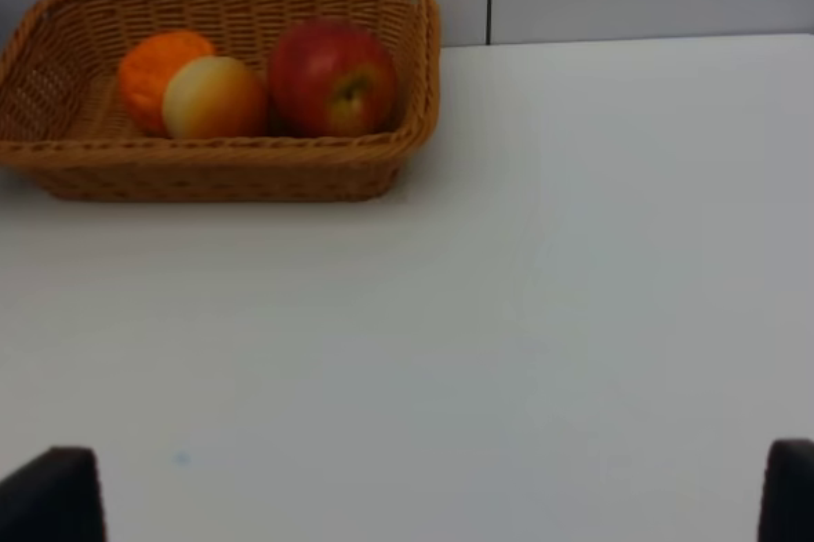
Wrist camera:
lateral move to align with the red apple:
left: 0.051 m
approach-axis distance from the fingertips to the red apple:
0.434 m
